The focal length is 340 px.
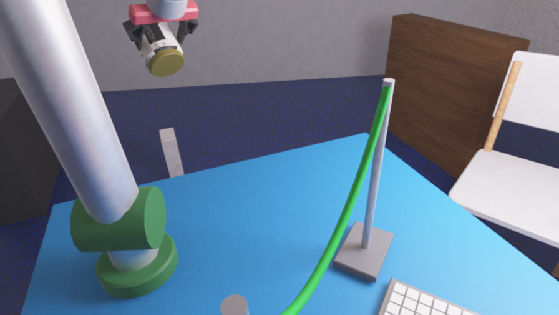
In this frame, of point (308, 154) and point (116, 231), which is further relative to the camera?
point (308, 154)

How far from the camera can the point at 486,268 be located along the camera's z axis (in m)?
0.558

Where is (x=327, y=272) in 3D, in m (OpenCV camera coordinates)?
(0.080, 0.192, 0.563)

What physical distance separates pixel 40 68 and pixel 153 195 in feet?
0.782

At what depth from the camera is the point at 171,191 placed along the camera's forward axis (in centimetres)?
76.4

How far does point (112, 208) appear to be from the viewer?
46.2cm

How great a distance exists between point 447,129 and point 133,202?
6.154ft

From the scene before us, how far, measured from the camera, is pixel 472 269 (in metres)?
0.557

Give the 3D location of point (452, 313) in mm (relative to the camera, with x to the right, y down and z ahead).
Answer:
(245, 221, 476)

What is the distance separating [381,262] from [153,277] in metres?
0.369

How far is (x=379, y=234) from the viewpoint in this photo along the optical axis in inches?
23.95

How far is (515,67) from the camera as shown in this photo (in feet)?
3.796

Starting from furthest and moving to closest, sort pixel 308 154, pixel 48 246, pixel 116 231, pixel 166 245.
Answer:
pixel 308 154
pixel 48 246
pixel 166 245
pixel 116 231

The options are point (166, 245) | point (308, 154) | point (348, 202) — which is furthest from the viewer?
point (308, 154)

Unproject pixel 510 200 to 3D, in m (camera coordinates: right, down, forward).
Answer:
(0.754, 0.139, 1.093)

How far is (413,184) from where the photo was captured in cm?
75.3

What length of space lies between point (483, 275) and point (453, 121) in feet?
5.001

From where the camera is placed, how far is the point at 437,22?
1.923 meters

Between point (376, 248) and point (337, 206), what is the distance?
0.140 m

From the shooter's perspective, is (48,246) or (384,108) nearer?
(384,108)

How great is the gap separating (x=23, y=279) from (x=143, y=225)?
141.6 cm

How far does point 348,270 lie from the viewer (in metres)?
0.555

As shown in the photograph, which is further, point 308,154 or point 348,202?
point 308,154
